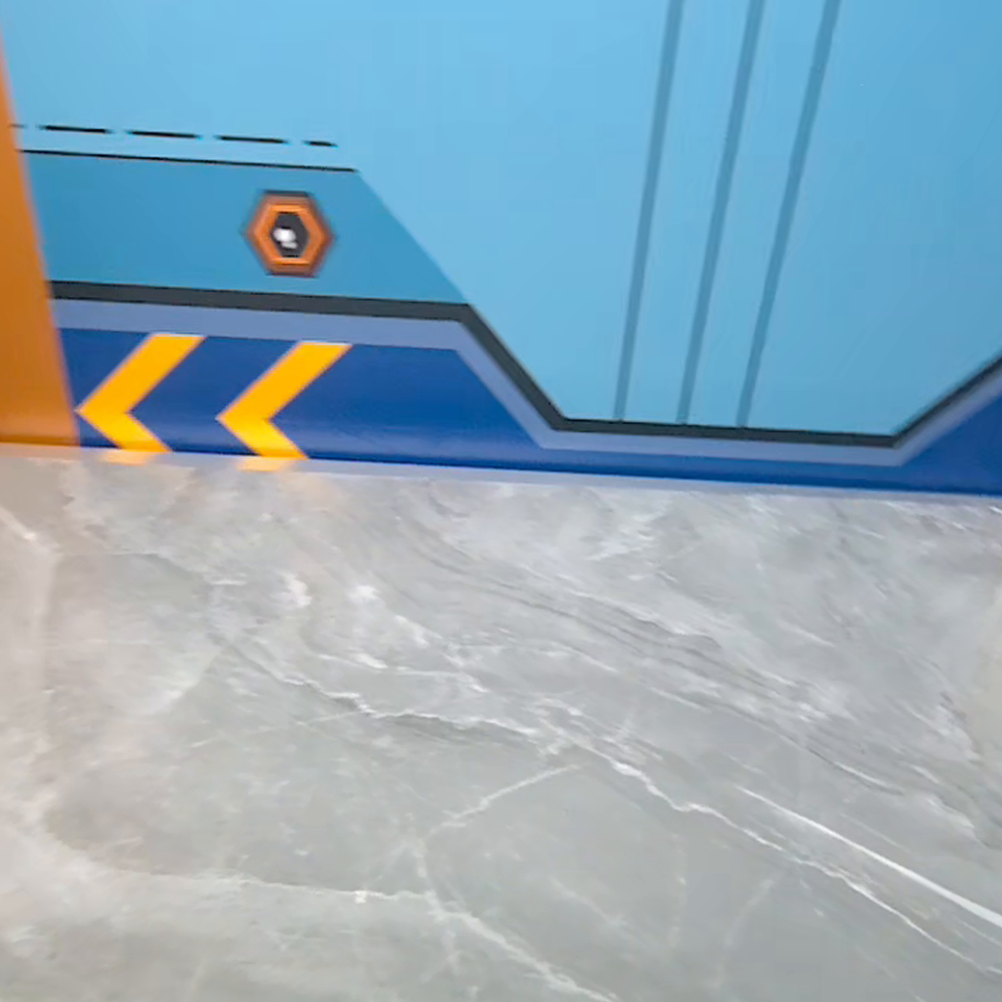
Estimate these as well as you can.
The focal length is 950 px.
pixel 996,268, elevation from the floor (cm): 11
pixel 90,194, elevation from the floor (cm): 12
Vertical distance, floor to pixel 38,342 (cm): 4
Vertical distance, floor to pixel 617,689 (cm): 0
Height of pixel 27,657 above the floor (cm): 0
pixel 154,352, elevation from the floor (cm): 4
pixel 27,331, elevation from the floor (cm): 5
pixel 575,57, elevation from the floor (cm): 20
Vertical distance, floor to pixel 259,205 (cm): 12
